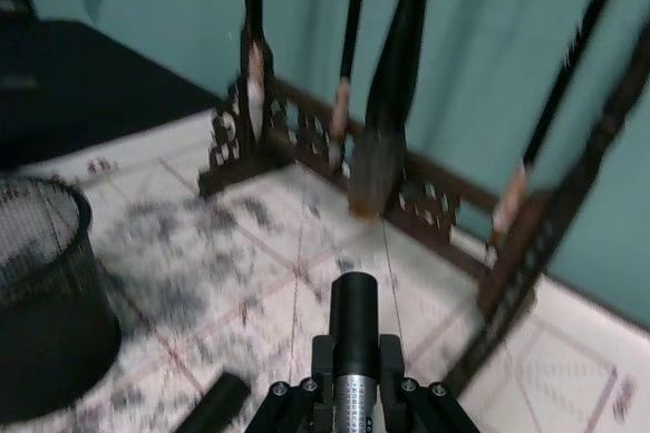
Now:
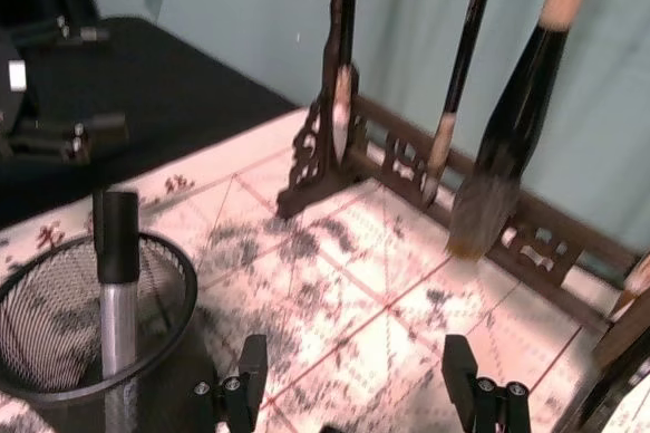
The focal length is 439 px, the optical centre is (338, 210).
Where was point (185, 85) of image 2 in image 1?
[117, 81]
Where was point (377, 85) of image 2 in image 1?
[298, 77]
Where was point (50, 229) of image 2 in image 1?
out of view
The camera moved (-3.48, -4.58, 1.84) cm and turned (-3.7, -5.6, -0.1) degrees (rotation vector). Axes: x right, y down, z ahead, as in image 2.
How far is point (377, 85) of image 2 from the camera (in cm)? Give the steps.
Match in image 1: (298, 77)
Lens distortion: small
Without the rotation = (298, 77) rotated by (3.7, 5.6, 0.1) degrees = (341, 46)
Shift in y = 46 - 85 = -39 px
Pixels from centre = 46 - 210 = -164 px
Depth = (focal length * move down - pixels from centre * move ahead) / shift = (439 * (-4.58) - (-164) * 1.84) / (-39) = (-2010.62 - (-301.76)) / (-39) = -1708.86 / (-39) = 43.8 cm
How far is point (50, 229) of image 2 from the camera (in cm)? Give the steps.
Match in image 1: out of view, so can't triangulate
Depth: about 37.3 cm
